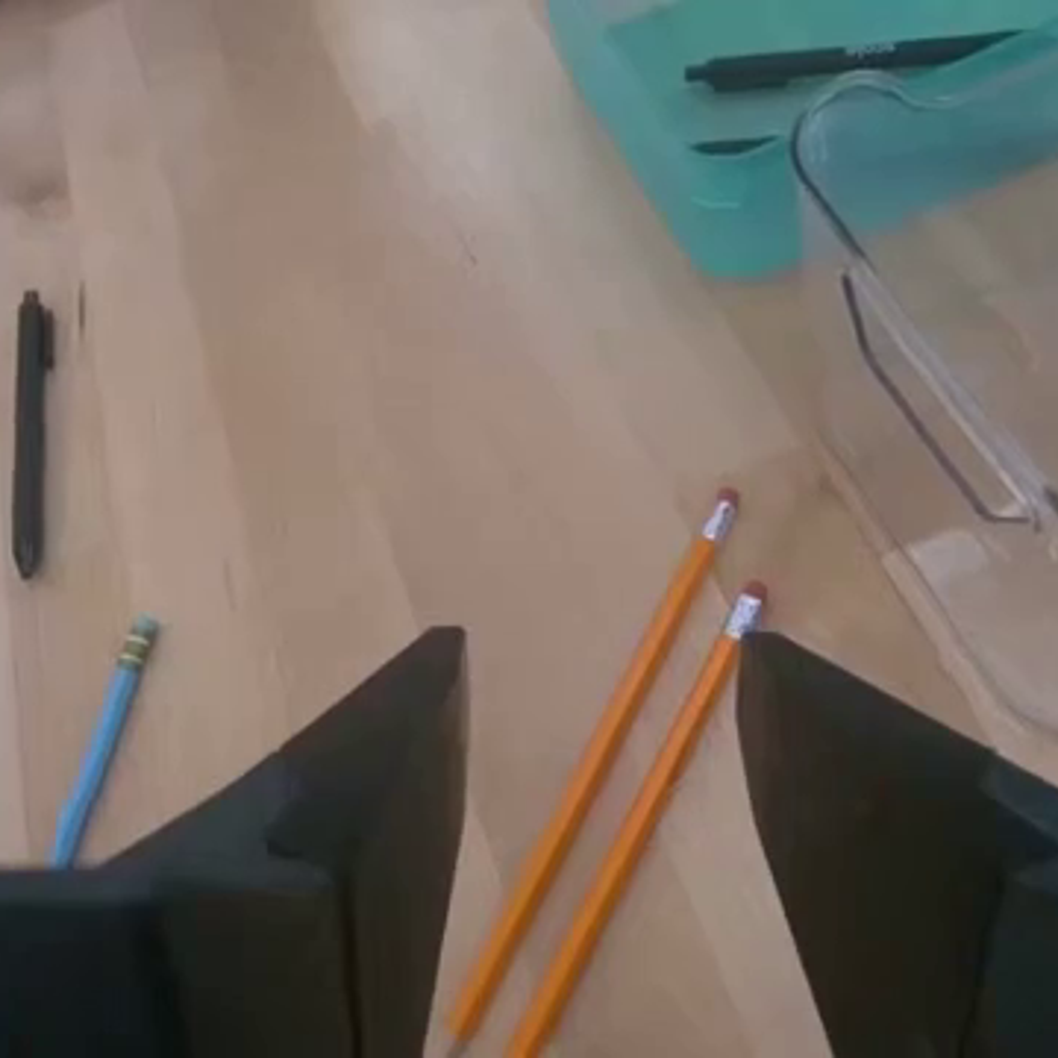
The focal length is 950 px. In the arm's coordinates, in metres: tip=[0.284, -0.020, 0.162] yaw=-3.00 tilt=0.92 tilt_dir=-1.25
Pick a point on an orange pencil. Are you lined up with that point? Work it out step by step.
Orange pencil: pixel (633, 686)
Where the gripper would land if lowered straight down: (703, 924)
Error right in the picture ≈ -0.014 m
Error up in the picture ≈ 0.066 m
Picture right, in the arm's axes = (cos(yaw), sin(yaw)) = (cos(-3.00), sin(-3.00)) = (-0.990, -0.141)
Picture up, in the arm's axes = (-sin(yaw), cos(yaw)) = (0.141, -0.990)
Move = error right × picture right + error up × picture up = -0.014 × (-0.990, -0.141) + 0.066 × (0.141, -0.990) = (0.023, -0.063) m
Goal = tip + move = (0.284, -0.020) + (0.023, -0.063) = (0.307, -0.083) m
Distance to move = √(0.023² + (-0.063)²) = 0.067 m
Lined up (within 0.02 m)? 0.067 ≥ 0.02, so no
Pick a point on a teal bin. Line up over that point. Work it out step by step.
Teal bin: pixel (712, 207)
Where the gripper would land if lowered straight down: (703, 924)
Error right in the picture ≈ 0.026 m
Error up in the picture ≈ 0.212 m
Picture right, in the arm's axes = (cos(yaw), sin(yaw)) = (cos(-3.00), sin(-3.00)) = (-0.990, -0.141)
Picture up, in the arm's axes = (-sin(yaw), cos(yaw)) = (0.141, -0.990)
Move = error right × picture right + error up × picture up = 0.026 × (-0.990, -0.141) + 0.212 × (0.141, -0.990) = (0.004, -0.214) m
Goal = tip + move = (0.284, -0.020) + (0.004, -0.214) = (0.288, -0.234) m
Distance to move = √(0.004² + (-0.214)²) = 0.214 m
Lined up before the move (within 0.02 m)? 0.214 ≥ 0.02, so no
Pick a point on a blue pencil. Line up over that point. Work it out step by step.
Blue pencil: pixel (136, 645)
Where the gripper would land if lowered straight down: (703, 924)
Error right in the picture ≈ -0.180 m
Error up in the picture ≈ 0.092 m
Picture right, in the arm's axes = (cos(yaw), sin(yaw)) = (cos(-3.00), sin(-3.00)) = (-0.990, -0.141)
Picture up, in the arm's axes = (-sin(yaw), cos(yaw)) = (0.141, -0.990)
Move = error right × picture right + error up × picture up = -0.180 × (-0.990, -0.141) + 0.092 × (0.141, -0.990) = (0.191, -0.066) m
Goal = tip + move = (0.284, -0.020) + (0.191, -0.066) = (0.475, -0.086) m
Distance to move = √(0.191² + (-0.066)²) = 0.202 m
Lined up before the move (within 0.02 m)? 0.202 ≥ 0.02, so no
